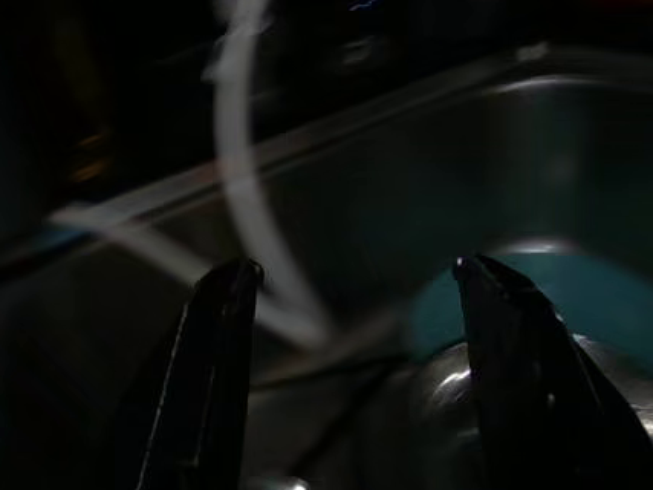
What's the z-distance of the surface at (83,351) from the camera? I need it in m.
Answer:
0.409 m
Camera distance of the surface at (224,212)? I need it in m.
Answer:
0.468 m
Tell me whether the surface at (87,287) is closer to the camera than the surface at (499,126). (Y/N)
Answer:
Y
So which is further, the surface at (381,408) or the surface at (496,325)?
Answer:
the surface at (381,408)
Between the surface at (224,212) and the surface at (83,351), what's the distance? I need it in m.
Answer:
0.139 m
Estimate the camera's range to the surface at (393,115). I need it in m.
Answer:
0.522 m
